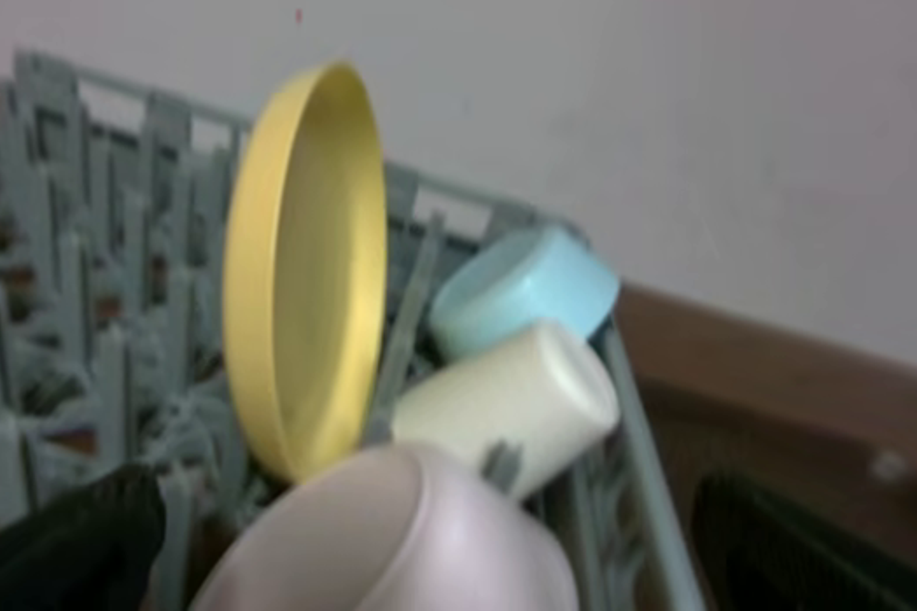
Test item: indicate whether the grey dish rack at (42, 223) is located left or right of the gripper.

left

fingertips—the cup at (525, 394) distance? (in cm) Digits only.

14.4

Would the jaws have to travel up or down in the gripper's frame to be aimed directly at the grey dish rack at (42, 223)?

down

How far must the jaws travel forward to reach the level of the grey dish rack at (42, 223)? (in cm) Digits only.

25.4

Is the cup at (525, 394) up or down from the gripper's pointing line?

down

